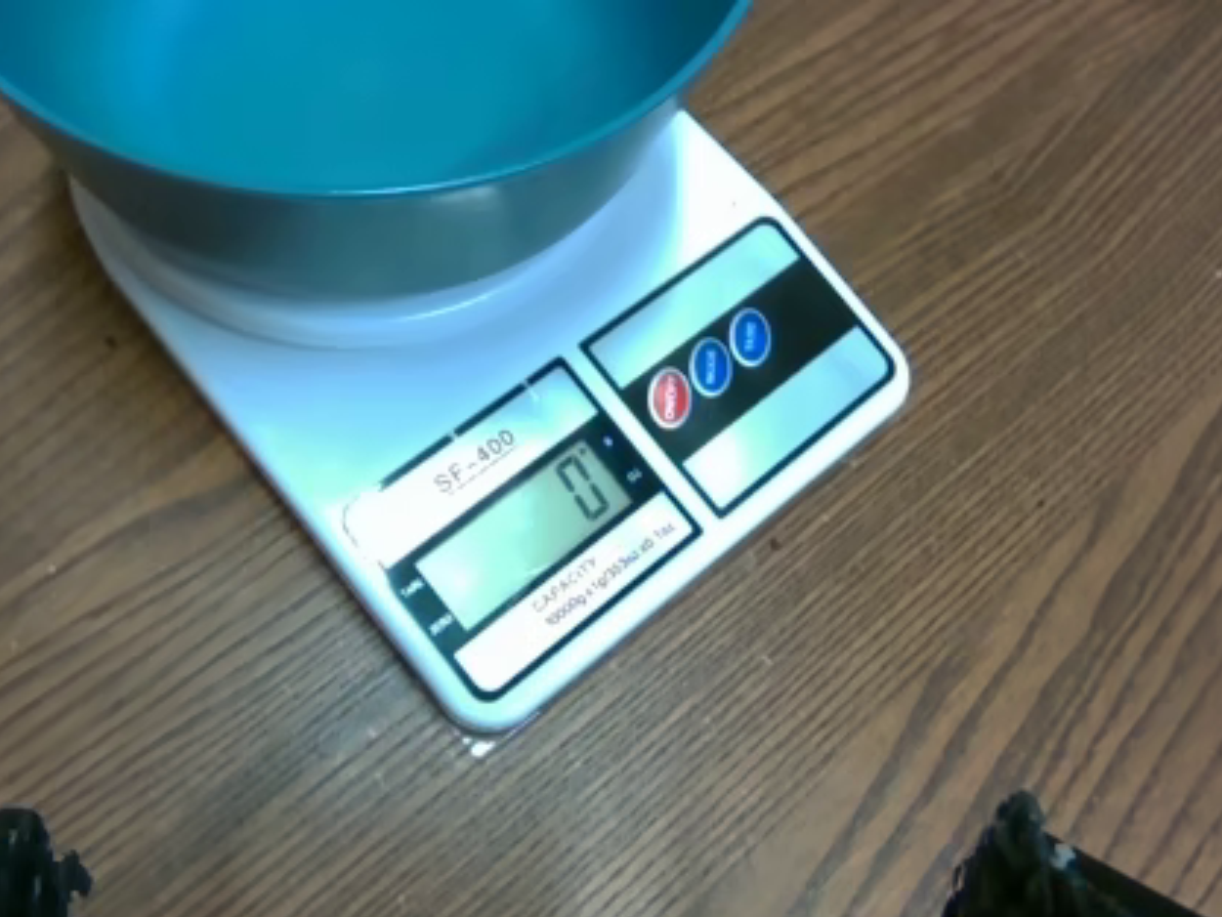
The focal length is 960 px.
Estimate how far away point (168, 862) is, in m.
0.210
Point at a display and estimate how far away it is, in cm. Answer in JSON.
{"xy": [567, 499], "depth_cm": 22.7}
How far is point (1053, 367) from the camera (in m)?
0.273
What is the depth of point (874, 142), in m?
0.294
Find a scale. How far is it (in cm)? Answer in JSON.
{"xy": [528, 437], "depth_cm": 22.9}
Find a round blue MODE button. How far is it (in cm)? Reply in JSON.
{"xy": [710, 364], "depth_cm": 24.2}
